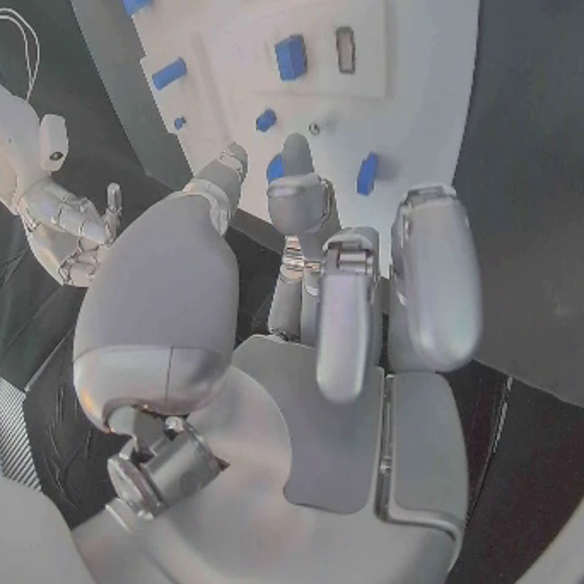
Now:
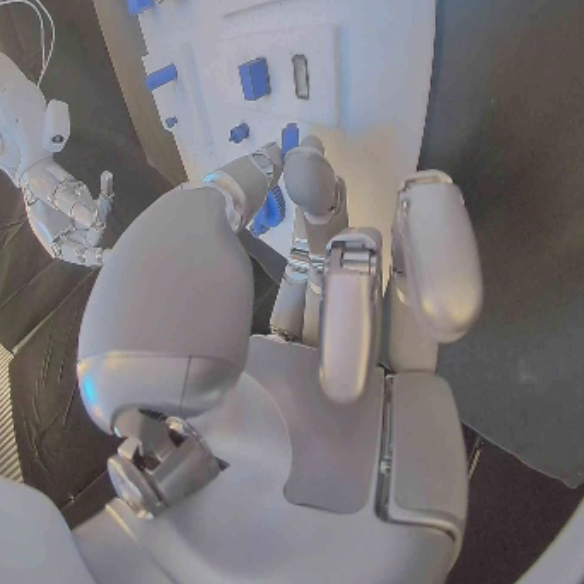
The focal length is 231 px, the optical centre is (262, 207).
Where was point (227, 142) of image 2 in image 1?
[254, 132]
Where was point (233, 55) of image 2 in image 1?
[260, 37]
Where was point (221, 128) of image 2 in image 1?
[244, 119]
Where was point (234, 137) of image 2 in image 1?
[261, 125]
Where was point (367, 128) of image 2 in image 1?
[416, 99]
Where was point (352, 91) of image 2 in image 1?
[400, 62]
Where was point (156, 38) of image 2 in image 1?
[156, 35]
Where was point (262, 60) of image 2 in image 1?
[297, 38]
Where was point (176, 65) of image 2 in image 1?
[185, 59]
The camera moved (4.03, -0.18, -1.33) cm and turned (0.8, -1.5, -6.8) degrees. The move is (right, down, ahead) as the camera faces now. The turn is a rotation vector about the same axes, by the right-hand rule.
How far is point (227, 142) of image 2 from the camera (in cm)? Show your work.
Same point in image 1: (254, 132)
Lens distortion: too large to triangulate
Depth by eye: about 27.0 cm
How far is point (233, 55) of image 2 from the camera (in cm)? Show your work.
Same point in image 1: (260, 37)
Lens distortion: too large to triangulate
Depth by eye: about 18.4 cm
